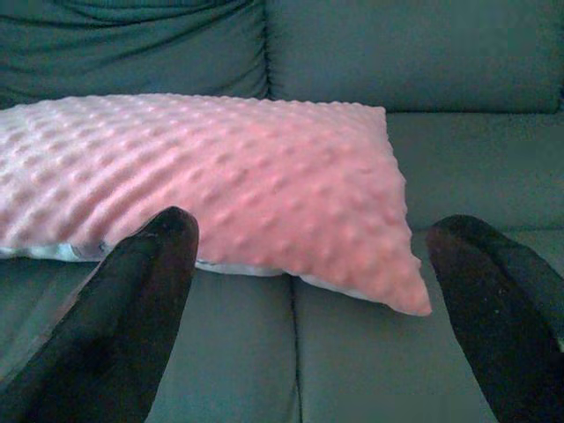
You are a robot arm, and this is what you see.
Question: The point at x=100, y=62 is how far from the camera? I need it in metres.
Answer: 0.525 m.

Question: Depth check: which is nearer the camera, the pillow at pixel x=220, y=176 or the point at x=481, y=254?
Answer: The point at x=481, y=254.

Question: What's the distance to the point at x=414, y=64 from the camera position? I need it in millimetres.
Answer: 579 mm.

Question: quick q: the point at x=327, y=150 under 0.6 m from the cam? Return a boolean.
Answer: True

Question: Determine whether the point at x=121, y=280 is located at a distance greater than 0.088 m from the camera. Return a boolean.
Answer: False

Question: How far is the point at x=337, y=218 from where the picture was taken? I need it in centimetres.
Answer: 23.0 cm.

